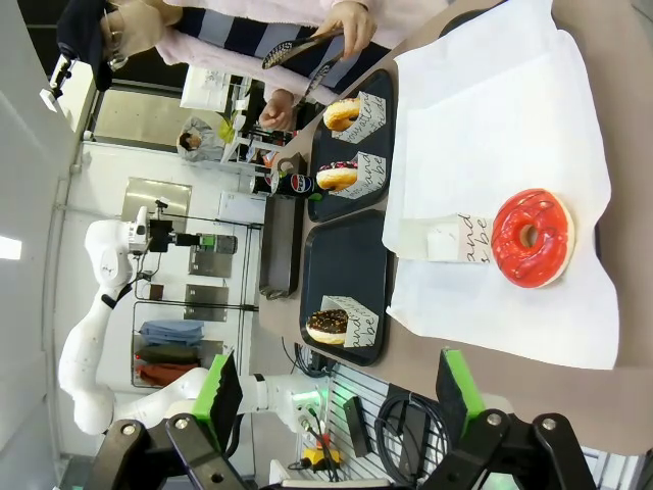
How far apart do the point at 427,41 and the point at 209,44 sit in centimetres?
48.4

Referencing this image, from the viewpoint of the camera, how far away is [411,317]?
0.449m

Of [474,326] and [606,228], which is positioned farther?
[474,326]

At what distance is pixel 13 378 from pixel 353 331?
2.792 m

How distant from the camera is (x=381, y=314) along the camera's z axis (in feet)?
1.774

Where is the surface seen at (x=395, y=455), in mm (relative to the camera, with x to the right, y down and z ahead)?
(157, 421, 701)

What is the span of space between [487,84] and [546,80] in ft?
0.271

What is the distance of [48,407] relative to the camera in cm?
249.9

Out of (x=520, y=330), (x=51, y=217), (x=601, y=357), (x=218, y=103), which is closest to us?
(x=601, y=357)

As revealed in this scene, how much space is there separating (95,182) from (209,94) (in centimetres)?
192.0

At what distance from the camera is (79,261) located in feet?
9.235

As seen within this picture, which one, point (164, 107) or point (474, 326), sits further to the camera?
point (164, 107)

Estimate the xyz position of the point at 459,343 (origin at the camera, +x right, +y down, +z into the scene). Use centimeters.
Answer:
(16.0, 10.0, 40.2)

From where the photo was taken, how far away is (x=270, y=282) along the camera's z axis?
894 millimetres

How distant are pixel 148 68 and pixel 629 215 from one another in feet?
11.804

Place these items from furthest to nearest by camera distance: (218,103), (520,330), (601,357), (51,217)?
(51,217) → (218,103) → (520,330) → (601,357)

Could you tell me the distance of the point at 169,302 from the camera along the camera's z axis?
2.948m

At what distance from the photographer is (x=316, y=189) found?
0.732 meters

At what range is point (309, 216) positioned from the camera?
0.758m

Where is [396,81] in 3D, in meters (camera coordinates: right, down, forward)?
(0.119, -0.277, 0.536)

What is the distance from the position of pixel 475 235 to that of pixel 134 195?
3.219 metres

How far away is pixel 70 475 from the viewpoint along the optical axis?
248.6cm

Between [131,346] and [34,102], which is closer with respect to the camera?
[34,102]
